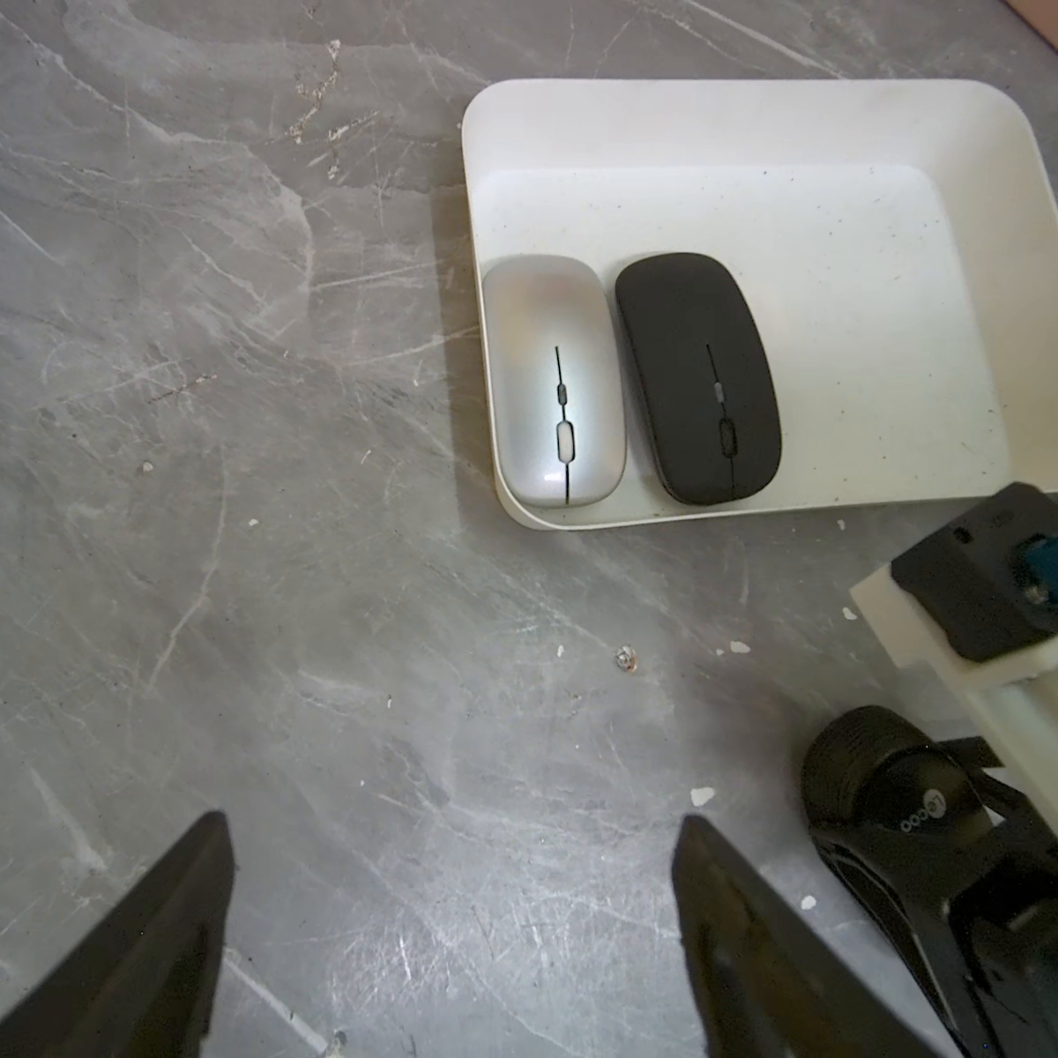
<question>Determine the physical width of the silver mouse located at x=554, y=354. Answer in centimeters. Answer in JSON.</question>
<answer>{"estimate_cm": 6}</answer>
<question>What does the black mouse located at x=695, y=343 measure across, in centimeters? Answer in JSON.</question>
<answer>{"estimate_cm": 6}</answer>
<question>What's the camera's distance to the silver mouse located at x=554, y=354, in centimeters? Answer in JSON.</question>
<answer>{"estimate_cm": 25}</answer>
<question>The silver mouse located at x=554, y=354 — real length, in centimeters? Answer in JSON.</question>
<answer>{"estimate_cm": 11}</answer>
